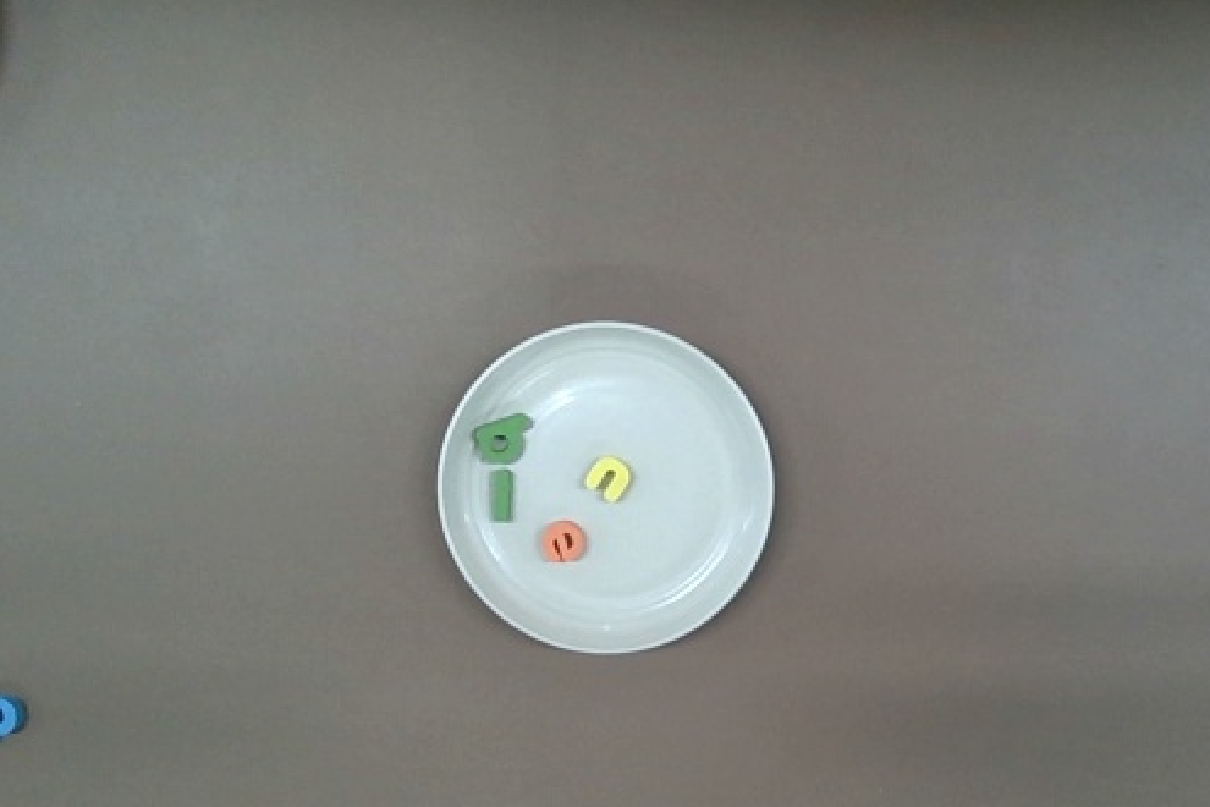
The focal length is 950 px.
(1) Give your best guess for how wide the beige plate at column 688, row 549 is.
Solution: ~20 cm
